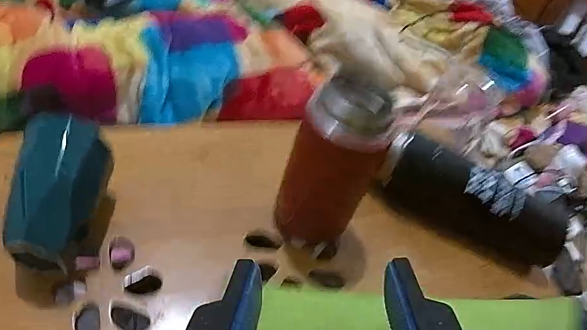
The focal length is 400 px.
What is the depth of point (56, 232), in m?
0.19
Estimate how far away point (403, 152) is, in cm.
33.7
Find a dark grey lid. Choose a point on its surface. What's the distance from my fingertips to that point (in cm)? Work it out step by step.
Where the fingertips would meet: pixel (324, 274), depth ≈ 13.1 cm
Dark grey lid: pixel (351, 99), depth ≈ 23.0 cm
Ahead = object depth - fingertip depth = 23.0 - 13.1 = 9.9 cm
Right of the fingertips ≈ 1.5 cm
Down from the fingertips ≈ -7.7 cm
Straight-line distance = √(ahead² + right² + down²) = √(9.9² + 1.5² + (-7.7)²) = 12.6 cm
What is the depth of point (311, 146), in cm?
24.4
